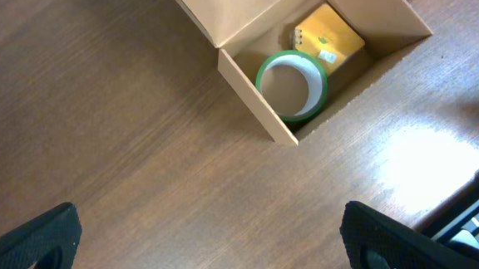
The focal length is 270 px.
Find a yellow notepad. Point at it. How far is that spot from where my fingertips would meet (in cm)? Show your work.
Where the fingertips would meet: pixel (211, 215), depth ≈ 9.5 cm
Yellow notepad: pixel (325, 37), depth ≈ 36.2 cm
Forward = object depth - fingertip depth = 36.2 - 9.5 = 26.7 cm
Right of the fingertips ≈ 15.1 cm
Down from the fingertips ≈ -14.5 cm
Distance = √(forward² + right² + down²) = √(26.7² + 15.1² + (-14.5)²) = 33.9 cm
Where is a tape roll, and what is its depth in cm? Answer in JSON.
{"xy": [292, 58], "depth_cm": 34.8}
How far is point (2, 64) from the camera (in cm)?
39.6
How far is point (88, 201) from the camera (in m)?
0.386
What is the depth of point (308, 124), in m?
0.355
